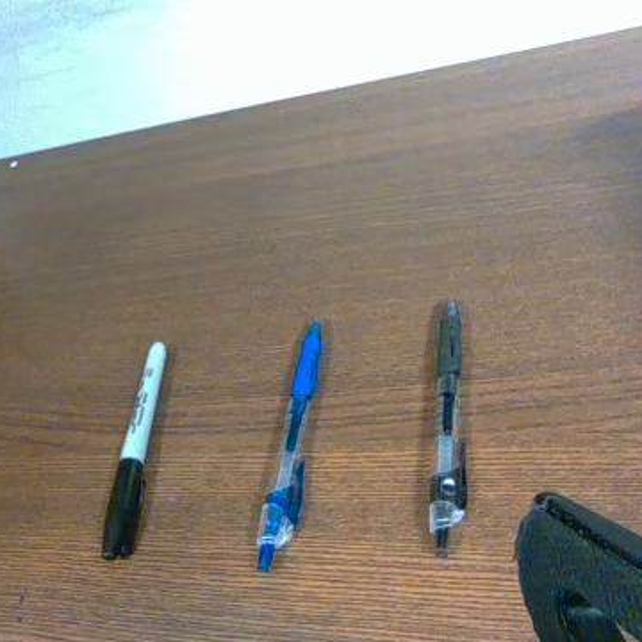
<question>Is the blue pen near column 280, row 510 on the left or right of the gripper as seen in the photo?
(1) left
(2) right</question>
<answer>2</answer>
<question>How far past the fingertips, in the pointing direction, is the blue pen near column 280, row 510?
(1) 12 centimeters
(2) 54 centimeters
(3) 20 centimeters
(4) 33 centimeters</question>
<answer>1</answer>
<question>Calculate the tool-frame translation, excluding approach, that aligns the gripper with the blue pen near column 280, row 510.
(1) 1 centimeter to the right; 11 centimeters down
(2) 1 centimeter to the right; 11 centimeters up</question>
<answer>1</answer>
